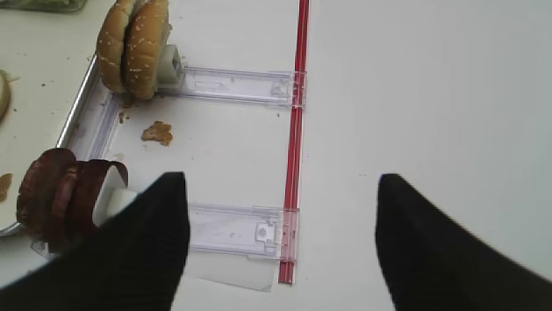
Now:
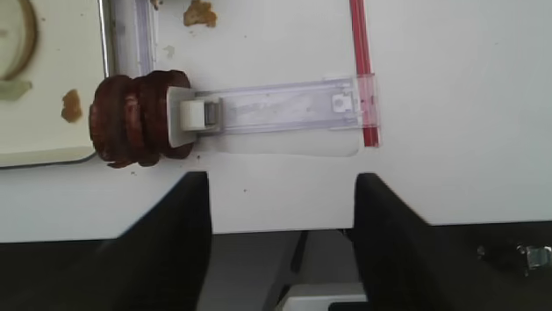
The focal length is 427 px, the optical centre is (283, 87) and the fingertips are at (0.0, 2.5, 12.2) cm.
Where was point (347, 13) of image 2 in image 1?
[284, 156]
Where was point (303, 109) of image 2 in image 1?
[227, 232]
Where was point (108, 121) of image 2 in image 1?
[43, 180]
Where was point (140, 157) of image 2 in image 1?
[53, 237]
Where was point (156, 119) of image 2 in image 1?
[87, 194]
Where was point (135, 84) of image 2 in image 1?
[79, 163]
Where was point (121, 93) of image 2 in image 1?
[65, 165]
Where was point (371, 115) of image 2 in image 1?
[290, 249]
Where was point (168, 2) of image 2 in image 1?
[134, 119]
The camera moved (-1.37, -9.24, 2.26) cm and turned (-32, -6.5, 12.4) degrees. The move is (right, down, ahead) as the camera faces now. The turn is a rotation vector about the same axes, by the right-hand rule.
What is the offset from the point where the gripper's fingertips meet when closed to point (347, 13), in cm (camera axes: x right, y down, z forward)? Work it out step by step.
In image 1: (284, 156)
Lens distortion: small
Without the rotation = (284, 156) rotated by (32, 6.5, -12.4) degrees = (324, -99)
Shift in y = -99 - 13 = -112 px
Pixels from centre = -99 - 87 = -186 px
Depth = (focal length * move down - pixels from centre * move ahead) / shift = (427 * (-9.24) - (-186) * 2.26) / (-112) = (-3945.48 - (-420.36)) / (-112) = -3525.12 / (-112) = 31.5 cm
Right of the camera = (x - centre x) * depth / focal length = (347 - 283) * 31.5 / 427 = 4.7 cm
Down from the camera = (y - centre y) * depth / focal length = (13 - 87) * 31.5 / 427 = -5.5 cm
Offset = (right, down, depth) - fingertips = (4.7, -5.5, 31.5) - (0.0, 2.5, 12.2) = (4.7, -8.0, 19.3) cm
Between the fingers? no
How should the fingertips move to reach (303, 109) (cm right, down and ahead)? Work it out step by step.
In image 1: (227, 232)
Lens distortion: small
Without the rotation = (227, 232) rotated by (32, 6.5, -12.4) degrees = (283, -9)
Shift in y = -9 - 109 = -118 px
Pixels from centre = -9 - 87 = -96 px
Depth = (focal length * move down - pixels from centre * move ahead) / shift = (427 * (-9.24) - (-96) * 2.26) / (-118) = (-3945.48 - (-216.96)) / (-118) = -3728.52 / (-118) = 31.6 cm
Right of the camera = (x - centre x) * depth / focal length = (303 - 283) * 31.6 / 427 = 1.5 cm
Down from the camera = (y - centre y) * depth / focal length = (109 - 87) * 31.6 / 427 = 1.6 cm
Offset = (right, down, depth) - fingertips = (1.5, 1.6, 31.6) - (0.0, 2.5, 12.2) = (1.5, -0.9, 19.4) cm
Between the fingers? no
